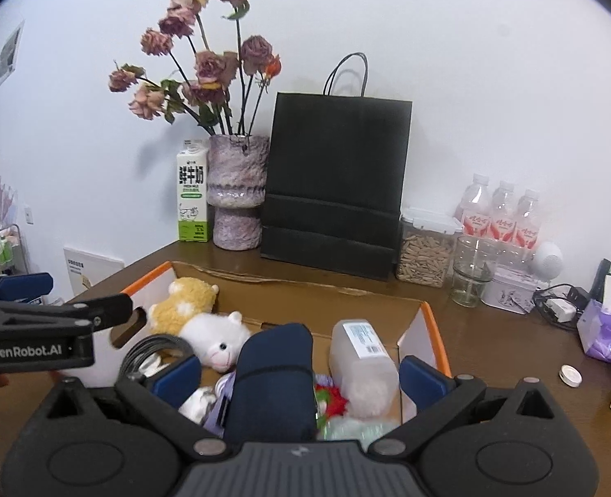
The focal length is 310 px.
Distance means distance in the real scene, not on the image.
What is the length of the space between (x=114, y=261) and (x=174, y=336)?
0.85 metres

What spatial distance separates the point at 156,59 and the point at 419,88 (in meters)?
0.69

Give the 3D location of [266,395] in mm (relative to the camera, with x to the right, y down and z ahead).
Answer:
(-28, 106, 203)

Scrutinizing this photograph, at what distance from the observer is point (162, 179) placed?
781 millimetres

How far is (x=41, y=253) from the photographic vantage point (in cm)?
111.2

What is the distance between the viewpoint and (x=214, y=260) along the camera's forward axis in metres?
0.59

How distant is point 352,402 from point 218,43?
795mm

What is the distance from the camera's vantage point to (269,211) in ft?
1.95

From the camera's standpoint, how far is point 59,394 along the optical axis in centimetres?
5.9

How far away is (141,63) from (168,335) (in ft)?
2.73

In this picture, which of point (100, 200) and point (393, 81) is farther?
point (100, 200)

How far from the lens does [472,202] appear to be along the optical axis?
0.55 meters

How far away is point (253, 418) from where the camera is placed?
187 millimetres

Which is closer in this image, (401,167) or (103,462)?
(103,462)

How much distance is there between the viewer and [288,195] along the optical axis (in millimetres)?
575

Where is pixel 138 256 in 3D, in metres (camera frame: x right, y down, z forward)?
(-0.543, 0.014, 0.892)

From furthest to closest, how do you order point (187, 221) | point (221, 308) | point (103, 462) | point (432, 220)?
point (187, 221) > point (432, 220) > point (221, 308) > point (103, 462)

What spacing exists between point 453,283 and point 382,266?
139mm

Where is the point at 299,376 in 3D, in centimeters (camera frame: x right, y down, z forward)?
(-0.5, 9.7, 21.9)

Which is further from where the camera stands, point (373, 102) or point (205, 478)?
point (373, 102)

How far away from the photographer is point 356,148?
512 mm

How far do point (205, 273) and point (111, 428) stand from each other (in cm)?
34.5

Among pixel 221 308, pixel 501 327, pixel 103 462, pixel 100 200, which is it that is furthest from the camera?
pixel 100 200
